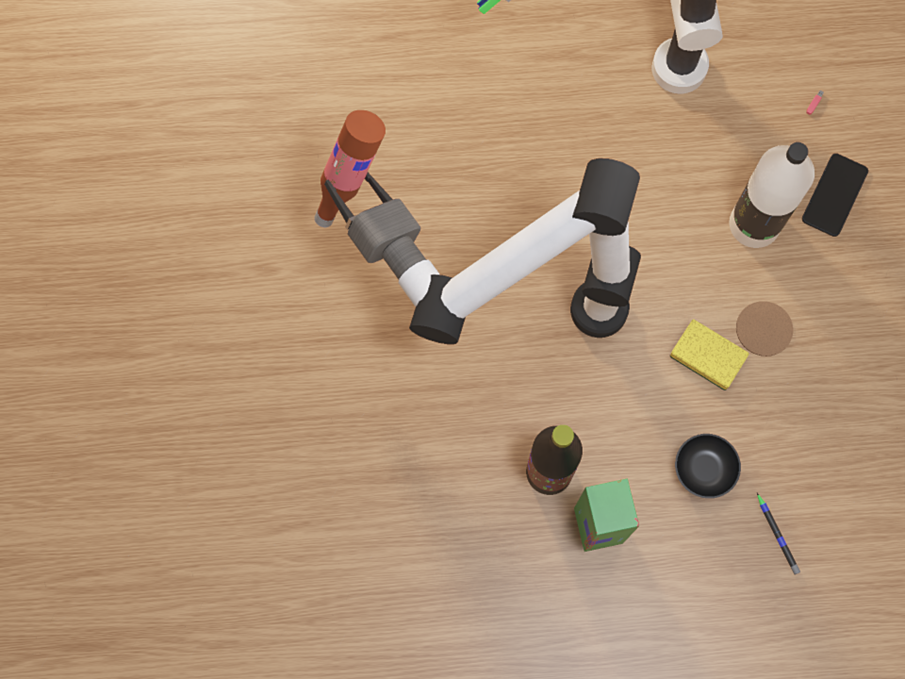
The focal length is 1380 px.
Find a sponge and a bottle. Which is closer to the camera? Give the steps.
Sponge: pixel (709, 355), depth ~ 227.3 cm
Bottle: pixel (350, 161), depth ~ 199.0 cm
Compare the depths: 199.0 < 227.3
Closer to the camera: bottle
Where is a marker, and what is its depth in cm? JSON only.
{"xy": [778, 536], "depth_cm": 220.8}
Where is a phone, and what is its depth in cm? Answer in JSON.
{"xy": [834, 194], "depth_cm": 236.7}
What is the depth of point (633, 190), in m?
1.833
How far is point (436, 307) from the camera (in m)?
1.955
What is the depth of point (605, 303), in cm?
214.4
